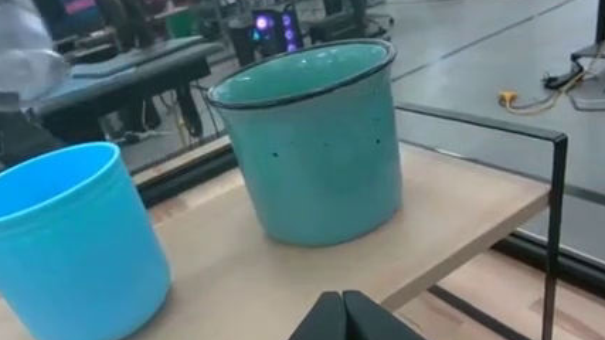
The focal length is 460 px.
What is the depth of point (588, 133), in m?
2.269
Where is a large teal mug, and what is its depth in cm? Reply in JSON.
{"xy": [305, 105], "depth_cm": 22.4}
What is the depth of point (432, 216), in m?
0.278
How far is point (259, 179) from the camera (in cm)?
26.5
